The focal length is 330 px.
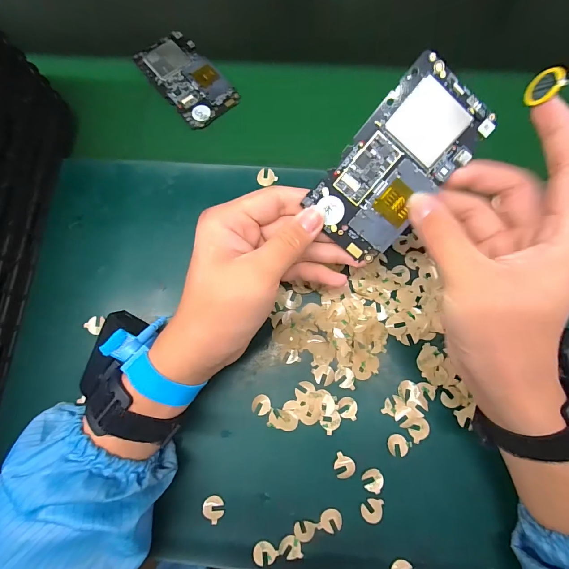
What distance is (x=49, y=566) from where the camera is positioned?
217 millimetres

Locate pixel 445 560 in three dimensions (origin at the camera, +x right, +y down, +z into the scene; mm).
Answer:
(126, 217, 261)

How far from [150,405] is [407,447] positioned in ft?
0.690

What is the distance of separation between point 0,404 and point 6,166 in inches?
8.37

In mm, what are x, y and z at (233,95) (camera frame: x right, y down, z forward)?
(-57, -212, 373)

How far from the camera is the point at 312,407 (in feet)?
0.947

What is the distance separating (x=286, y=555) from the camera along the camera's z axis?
0.879ft

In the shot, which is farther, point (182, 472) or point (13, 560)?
point (182, 472)

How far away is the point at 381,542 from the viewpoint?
267mm

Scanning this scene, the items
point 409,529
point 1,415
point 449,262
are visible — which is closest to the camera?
point 449,262

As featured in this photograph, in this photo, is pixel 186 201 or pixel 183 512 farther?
pixel 186 201

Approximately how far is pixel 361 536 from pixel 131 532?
175mm

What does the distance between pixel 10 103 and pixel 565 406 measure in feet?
1.528

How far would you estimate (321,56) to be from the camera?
64.1cm

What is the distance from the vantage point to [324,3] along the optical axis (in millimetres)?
586

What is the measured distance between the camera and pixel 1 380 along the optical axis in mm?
301

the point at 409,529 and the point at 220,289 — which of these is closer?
the point at 220,289

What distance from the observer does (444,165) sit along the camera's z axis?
22.2 cm

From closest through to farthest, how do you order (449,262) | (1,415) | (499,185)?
(449,262)
(499,185)
(1,415)

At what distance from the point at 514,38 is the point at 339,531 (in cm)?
73.0

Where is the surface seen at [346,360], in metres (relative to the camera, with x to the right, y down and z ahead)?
(0.054, 0.067, 0.291)

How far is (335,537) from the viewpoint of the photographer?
0.269 m

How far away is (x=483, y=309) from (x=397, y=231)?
0.246 feet
